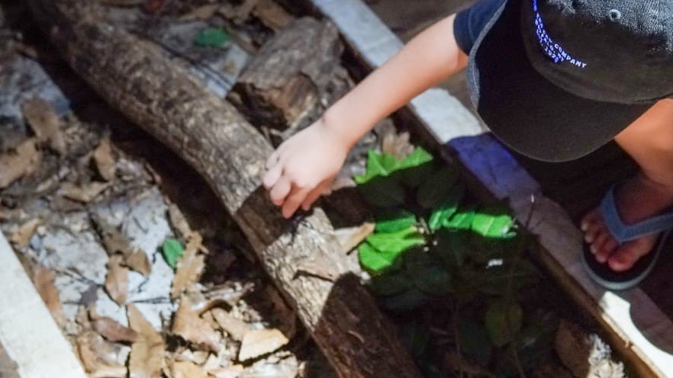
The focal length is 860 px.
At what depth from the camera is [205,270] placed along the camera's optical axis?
96.5 inches

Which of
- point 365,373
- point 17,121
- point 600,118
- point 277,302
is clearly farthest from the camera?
point 17,121

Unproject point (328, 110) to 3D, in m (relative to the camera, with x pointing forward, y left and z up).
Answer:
(2.04, 0.02, 0.19)

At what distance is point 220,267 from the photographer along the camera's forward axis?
2.44 meters

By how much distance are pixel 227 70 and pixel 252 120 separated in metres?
0.33

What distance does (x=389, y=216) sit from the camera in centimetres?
239

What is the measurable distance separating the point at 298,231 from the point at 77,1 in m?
1.28

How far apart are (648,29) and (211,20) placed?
2.03m

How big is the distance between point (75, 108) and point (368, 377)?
58.9 inches

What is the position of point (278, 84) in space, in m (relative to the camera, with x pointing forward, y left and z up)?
(2.59, 0.17, 0.31)

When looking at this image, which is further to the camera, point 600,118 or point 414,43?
point 414,43

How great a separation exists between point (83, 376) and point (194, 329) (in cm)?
36

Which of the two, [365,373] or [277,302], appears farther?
[277,302]

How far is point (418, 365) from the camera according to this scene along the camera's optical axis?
214cm

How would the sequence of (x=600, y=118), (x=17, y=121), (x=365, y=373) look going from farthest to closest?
(x=17, y=121), (x=365, y=373), (x=600, y=118)

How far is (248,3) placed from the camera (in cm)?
310

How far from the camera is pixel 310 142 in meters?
2.03

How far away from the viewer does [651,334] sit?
2029 millimetres

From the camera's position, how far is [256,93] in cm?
259

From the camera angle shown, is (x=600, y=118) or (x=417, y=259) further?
(x=417, y=259)

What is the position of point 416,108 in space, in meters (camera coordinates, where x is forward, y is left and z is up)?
(2.54, -0.24, 0.24)

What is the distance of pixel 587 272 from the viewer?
7.07 feet

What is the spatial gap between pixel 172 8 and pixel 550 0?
2.01m
